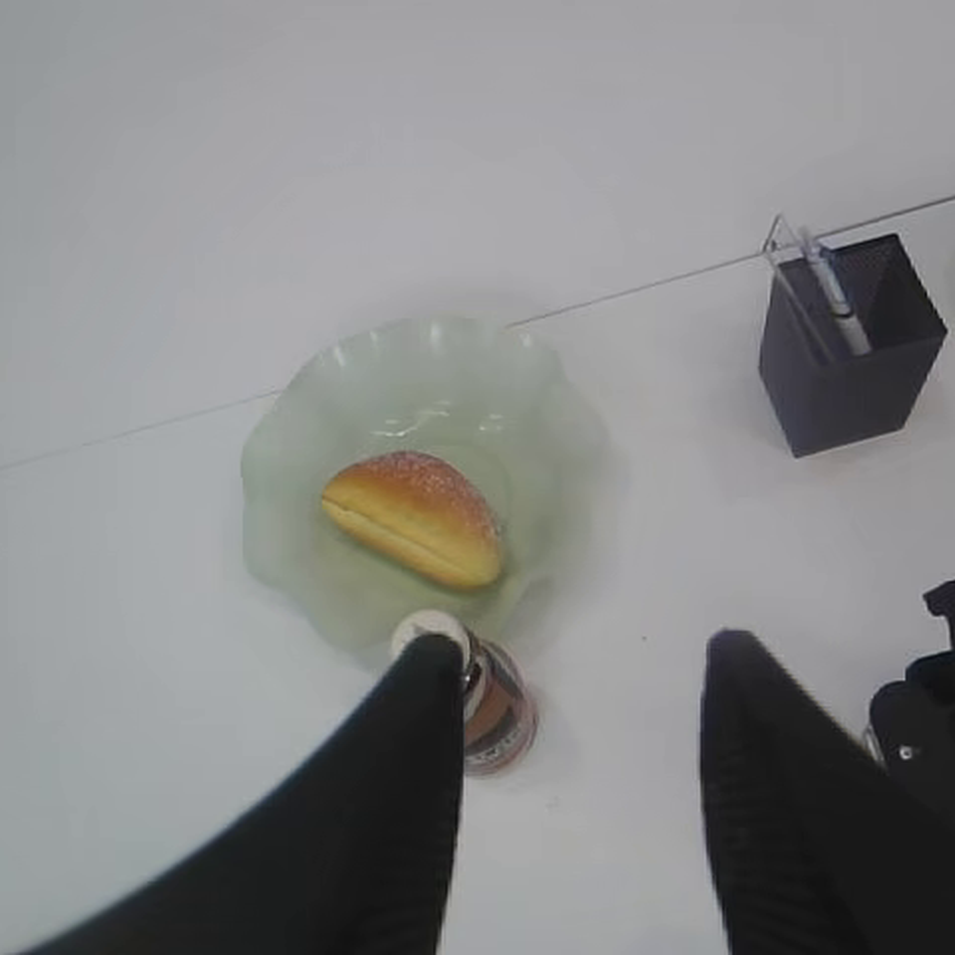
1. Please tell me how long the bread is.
Approx. 4.2 in
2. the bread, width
Approx. 2.5 in
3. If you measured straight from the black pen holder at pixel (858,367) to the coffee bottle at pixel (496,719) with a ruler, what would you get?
Approx. 10.3 in
